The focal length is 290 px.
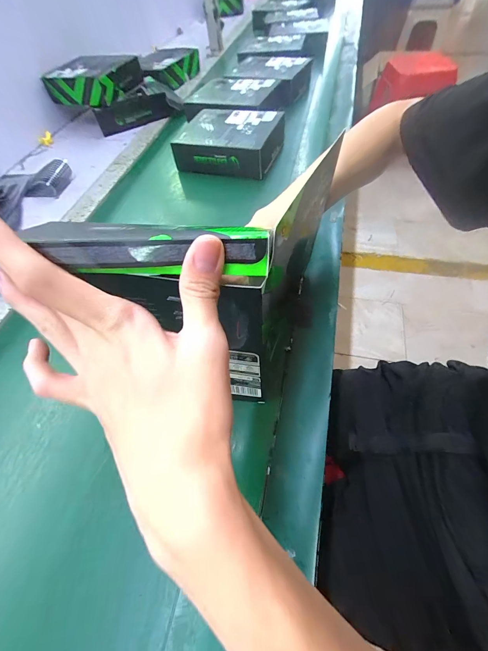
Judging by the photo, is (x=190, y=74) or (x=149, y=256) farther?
(x=190, y=74)

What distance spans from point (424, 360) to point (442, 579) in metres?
0.91

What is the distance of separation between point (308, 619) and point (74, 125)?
39.40 inches

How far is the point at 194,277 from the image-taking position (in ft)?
0.48

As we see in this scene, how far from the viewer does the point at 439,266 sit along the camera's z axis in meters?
1.33

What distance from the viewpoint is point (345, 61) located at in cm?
85.9

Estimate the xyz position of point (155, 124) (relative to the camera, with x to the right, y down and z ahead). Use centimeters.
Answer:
(-22.2, -50.2, 72.7)

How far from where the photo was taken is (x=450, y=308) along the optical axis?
120.2 cm

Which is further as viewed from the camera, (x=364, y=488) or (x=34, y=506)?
(x=364, y=488)

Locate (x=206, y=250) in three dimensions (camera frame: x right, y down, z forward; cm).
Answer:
(-1.8, -3.6, 13.8)

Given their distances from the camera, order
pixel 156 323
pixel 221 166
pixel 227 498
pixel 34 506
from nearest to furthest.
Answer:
pixel 227 498
pixel 156 323
pixel 34 506
pixel 221 166

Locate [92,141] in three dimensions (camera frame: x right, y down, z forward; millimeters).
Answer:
(-362, -439, 694)

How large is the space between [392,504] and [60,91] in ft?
3.52

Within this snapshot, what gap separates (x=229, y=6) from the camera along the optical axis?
1317 mm

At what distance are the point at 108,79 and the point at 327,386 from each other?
0.79 metres

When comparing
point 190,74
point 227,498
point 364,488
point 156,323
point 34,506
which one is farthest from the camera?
point 190,74

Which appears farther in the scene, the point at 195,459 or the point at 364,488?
the point at 364,488

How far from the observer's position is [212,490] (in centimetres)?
12.2

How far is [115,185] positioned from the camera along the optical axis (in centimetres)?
58.9

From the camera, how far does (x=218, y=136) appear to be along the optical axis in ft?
1.77

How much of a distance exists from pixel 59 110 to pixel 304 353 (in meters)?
0.87

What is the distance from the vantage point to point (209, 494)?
12.1 centimetres

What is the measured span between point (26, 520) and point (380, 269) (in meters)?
1.49
